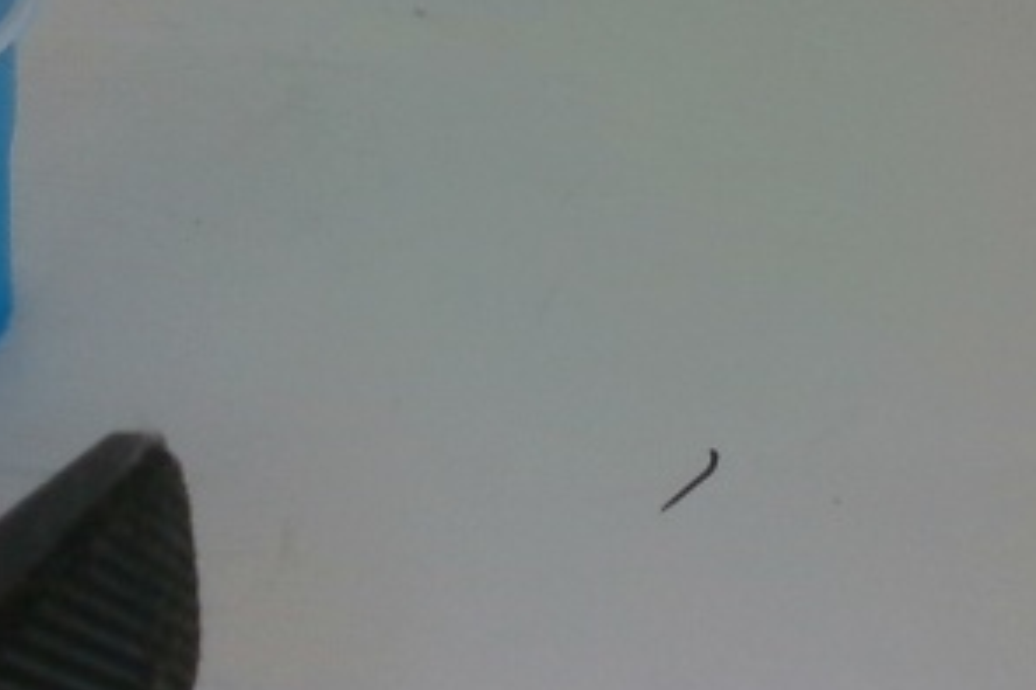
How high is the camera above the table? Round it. 23 cm.
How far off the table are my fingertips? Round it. 13 cm.
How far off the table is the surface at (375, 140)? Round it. 0 cm.
